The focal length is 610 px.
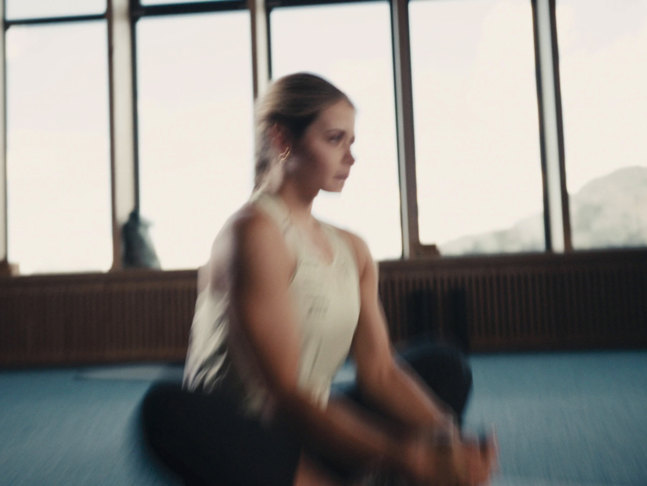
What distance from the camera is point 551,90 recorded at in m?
4.34

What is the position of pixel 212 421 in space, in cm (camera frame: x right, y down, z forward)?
(-15, 24, 81)

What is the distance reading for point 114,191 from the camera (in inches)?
174

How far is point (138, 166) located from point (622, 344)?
375 cm

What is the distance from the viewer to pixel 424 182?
450cm

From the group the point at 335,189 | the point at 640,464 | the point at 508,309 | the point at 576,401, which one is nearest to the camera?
the point at 335,189

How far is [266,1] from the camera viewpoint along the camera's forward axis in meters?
4.73

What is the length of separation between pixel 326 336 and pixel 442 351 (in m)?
0.25

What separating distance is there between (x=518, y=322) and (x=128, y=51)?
3.56m

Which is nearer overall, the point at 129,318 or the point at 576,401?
the point at 576,401

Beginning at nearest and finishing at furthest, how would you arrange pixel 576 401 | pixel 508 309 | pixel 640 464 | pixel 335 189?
pixel 335 189, pixel 640 464, pixel 576 401, pixel 508 309

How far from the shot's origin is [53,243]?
463 cm

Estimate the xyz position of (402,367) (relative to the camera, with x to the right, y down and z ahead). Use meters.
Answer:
(0.14, 0.22, 1.08)

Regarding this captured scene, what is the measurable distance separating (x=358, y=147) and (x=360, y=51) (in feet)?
2.45

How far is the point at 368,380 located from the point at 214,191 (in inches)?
149

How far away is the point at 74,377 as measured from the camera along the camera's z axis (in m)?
3.69

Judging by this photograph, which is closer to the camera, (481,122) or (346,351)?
(346,351)

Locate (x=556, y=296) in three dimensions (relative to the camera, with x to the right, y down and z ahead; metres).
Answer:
(1.58, 0.36, 4.12)

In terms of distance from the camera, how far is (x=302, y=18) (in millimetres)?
4730

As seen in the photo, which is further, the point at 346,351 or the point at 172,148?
the point at 172,148

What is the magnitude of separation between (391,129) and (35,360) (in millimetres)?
3059

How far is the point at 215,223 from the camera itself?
15.3 feet

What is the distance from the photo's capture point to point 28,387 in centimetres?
338
